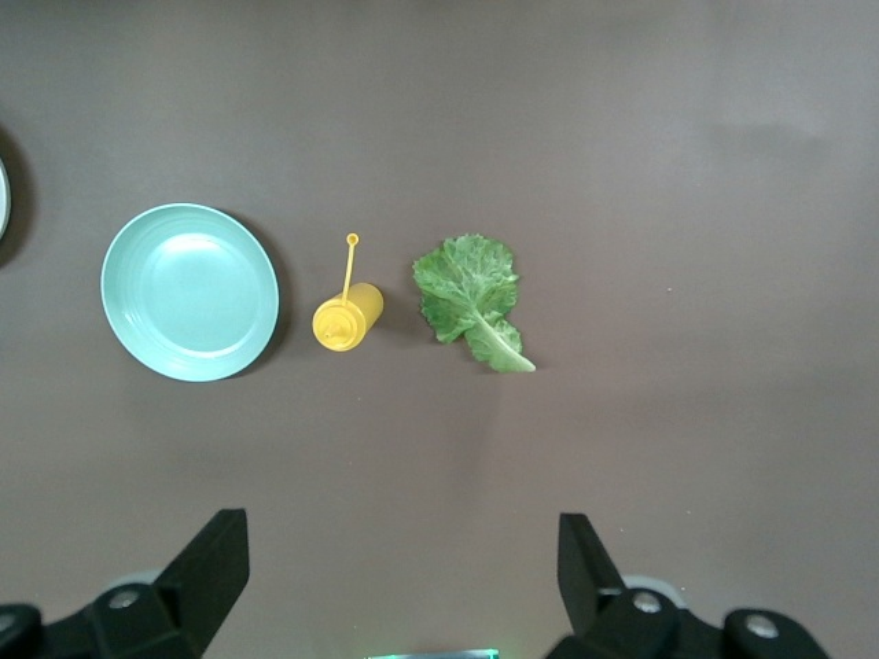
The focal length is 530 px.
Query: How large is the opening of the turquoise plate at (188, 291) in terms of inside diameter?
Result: 18.5cm
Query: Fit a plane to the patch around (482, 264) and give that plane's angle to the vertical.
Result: 77°
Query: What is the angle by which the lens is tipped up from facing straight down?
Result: 11°
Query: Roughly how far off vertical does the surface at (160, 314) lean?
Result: 88°
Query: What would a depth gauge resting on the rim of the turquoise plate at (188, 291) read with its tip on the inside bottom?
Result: 1.9cm
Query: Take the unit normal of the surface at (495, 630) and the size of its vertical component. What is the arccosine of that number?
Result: 0°
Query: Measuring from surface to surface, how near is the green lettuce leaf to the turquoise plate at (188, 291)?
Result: 15.0cm
